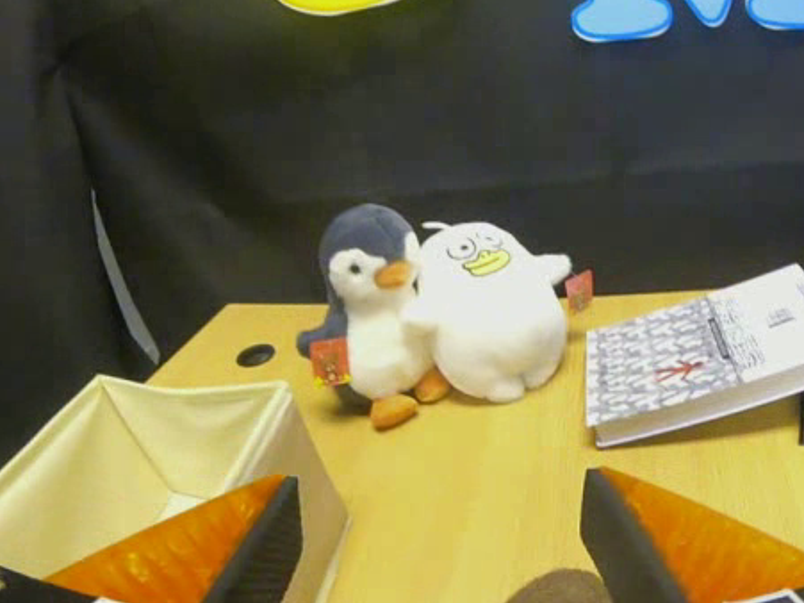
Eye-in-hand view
**Question:** I'd like to know which is nearer the camera: the penguin @ [371, 313] or the patterned book @ [710, 357].
[A] the patterned book
[B] the penguin
**Answer:** A

**Question:** Do you know how wide the white duck @ [492, 307] is?
[A] 19 millimetres
[B] 162 millimetres
[C] 79 millimetres
[D] 39 millimetres
**Answer:** B

**Question:** which one closer to camera, the white duck @ [492, 307] or the cream fabric storage box @ [136, 464]?
[A] the cream fabric storage box
[B] the white duck
**Answer:** A

**Question:** how far apart the white duck @ [492, 307] and the cream fabric storage box @ [136, 464]
[A] 611 millimetres
[B] 366 millimetres
**Answer:** B

